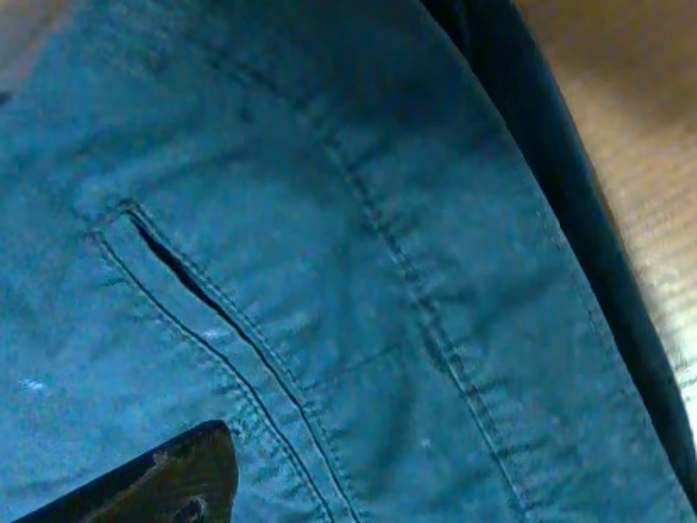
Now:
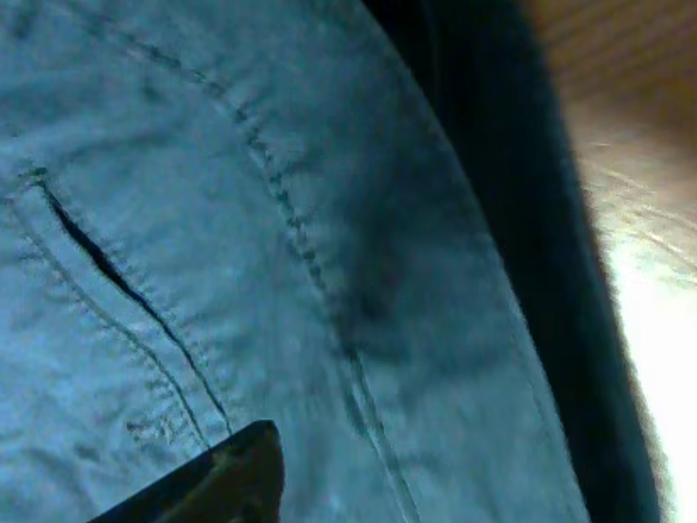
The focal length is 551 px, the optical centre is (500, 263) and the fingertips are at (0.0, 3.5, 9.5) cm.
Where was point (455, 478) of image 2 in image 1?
[527, 391]
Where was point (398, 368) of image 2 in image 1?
[469, 307]
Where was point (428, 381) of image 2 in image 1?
[496, 312]
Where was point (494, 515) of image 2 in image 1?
[563, 419]
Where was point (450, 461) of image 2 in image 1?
[521, 377]
